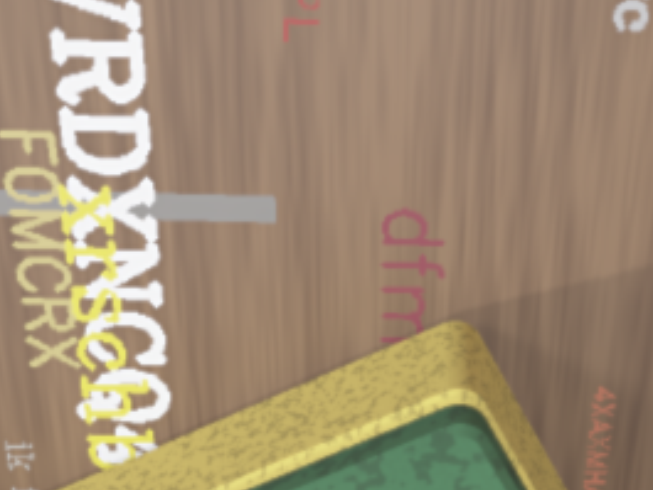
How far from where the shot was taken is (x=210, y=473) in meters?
0.15

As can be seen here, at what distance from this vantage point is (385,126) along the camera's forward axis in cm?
14.4

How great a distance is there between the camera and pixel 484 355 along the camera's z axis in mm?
150

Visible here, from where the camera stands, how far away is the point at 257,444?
0.496ft
